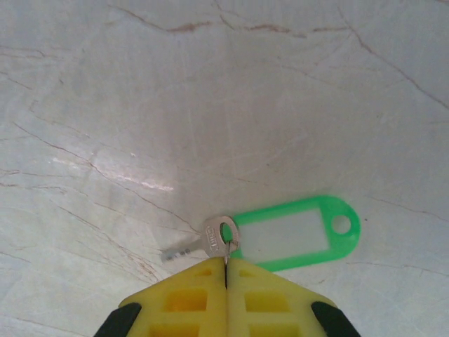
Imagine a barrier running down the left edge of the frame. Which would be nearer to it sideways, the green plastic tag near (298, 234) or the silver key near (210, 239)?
the silver key

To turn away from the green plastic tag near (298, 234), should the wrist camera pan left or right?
left

